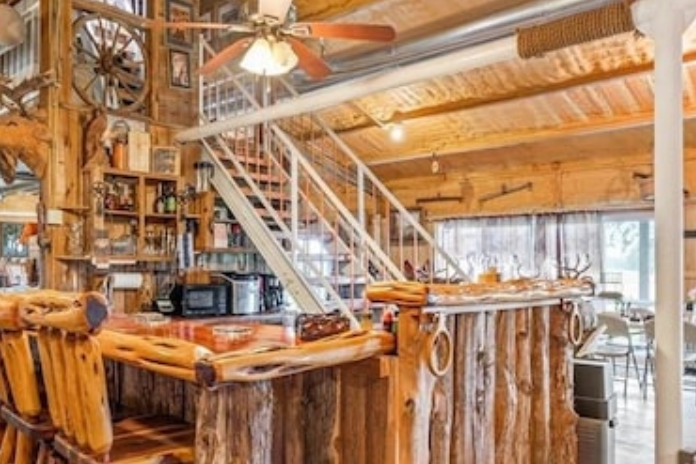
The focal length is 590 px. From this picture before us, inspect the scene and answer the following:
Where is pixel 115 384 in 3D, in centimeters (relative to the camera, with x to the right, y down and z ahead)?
(-122, 80, 291)

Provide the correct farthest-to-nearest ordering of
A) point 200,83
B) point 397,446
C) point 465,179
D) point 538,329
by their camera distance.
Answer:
point 465,179 → point 200,83 → point 538,329 → point 397,446

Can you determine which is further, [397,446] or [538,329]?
[538,329]

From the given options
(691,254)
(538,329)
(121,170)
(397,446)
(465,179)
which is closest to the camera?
(397,446)

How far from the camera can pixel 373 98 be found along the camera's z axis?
9.37 m

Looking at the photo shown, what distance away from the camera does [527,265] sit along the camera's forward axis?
9557mm

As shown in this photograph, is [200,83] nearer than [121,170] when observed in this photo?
No

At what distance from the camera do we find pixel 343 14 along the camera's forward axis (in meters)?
7.40

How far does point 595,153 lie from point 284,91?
4.42m

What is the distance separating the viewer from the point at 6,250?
1631 centimetres

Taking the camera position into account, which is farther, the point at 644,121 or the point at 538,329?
the point at 644,121

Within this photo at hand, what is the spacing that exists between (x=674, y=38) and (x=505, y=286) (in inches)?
61.5

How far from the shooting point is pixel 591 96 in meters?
8.05

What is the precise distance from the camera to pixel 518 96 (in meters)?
8.36

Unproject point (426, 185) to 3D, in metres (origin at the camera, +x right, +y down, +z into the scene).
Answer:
(1.32, -0.79, 10.80)

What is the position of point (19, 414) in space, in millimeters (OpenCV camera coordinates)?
(-1373, 760, 2264)

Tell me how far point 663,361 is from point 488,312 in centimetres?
118

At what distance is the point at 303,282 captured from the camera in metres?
5.68

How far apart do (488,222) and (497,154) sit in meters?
1.15

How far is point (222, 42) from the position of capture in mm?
7419

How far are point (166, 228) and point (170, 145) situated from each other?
0.93 meters

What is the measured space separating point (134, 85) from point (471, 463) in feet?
18.5

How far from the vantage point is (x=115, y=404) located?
2679mm
